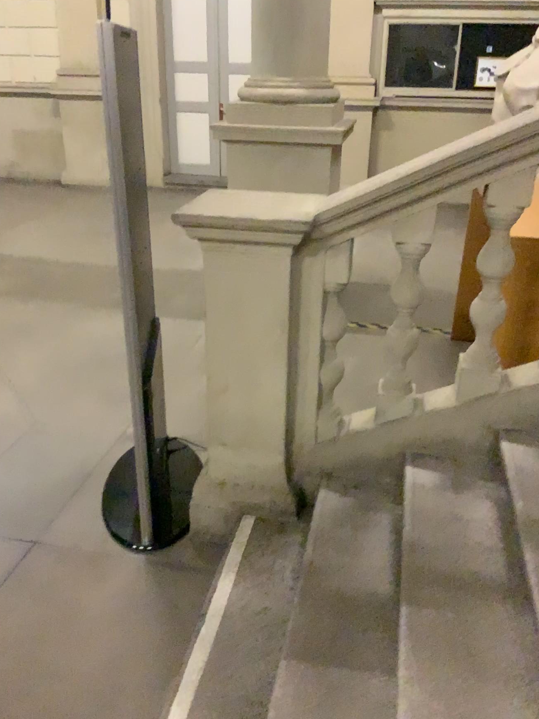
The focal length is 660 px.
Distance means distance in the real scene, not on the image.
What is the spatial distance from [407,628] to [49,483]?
180 centimetres

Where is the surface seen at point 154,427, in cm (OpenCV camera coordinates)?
(-43, 25, 246)

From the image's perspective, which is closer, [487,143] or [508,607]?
[508,607]

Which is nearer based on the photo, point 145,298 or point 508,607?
point 508,607

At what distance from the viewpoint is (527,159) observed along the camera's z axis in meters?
1.94

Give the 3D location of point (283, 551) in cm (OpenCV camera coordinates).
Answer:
(5, 67, 231)

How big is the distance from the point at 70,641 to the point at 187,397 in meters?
1.40

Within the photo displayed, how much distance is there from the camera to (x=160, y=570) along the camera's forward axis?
2.42m

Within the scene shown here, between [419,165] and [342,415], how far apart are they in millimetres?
968

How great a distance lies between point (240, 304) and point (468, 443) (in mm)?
942

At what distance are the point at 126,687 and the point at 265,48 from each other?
379cm

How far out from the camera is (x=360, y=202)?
2.09 m

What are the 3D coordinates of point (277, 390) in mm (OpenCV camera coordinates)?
(29, 112, 2340)

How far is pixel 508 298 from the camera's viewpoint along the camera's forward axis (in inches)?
109

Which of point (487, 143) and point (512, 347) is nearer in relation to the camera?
point (487, 143)

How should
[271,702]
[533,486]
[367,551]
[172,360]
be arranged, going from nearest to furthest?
1. [271,702]
2. [533,486]
3. [367,551]
4. [172,360]

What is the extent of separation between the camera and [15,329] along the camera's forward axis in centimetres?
449

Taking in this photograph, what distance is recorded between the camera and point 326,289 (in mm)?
2226

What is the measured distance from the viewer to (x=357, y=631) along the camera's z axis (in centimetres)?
180

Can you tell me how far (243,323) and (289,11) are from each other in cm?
282

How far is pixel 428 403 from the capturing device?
235 cm

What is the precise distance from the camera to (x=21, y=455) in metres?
3.09

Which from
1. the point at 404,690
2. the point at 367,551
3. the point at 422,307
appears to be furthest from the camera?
the point at 422,307
